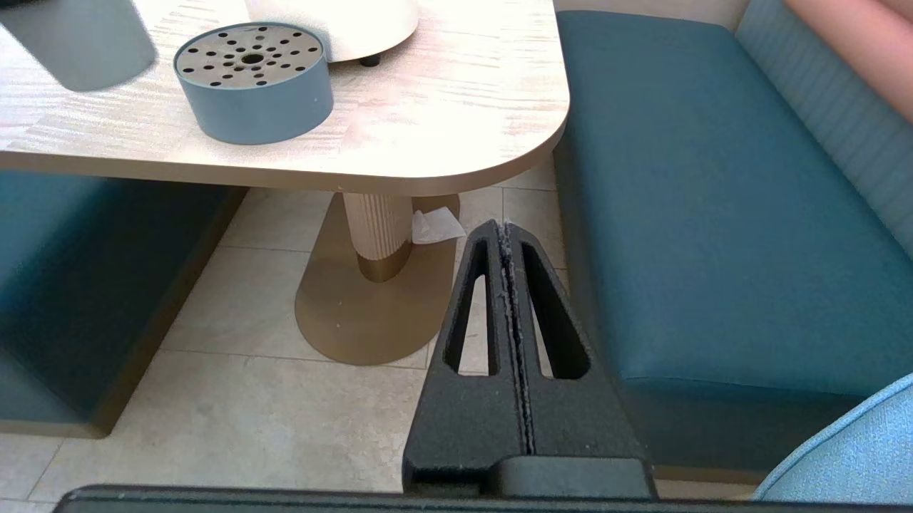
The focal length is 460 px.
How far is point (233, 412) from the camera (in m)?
0.961
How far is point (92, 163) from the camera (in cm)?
35.8
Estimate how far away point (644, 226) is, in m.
0.730
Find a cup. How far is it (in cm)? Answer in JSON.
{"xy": [78, 43], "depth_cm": 26.0}
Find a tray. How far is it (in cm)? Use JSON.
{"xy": [252, 83], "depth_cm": 34.8}
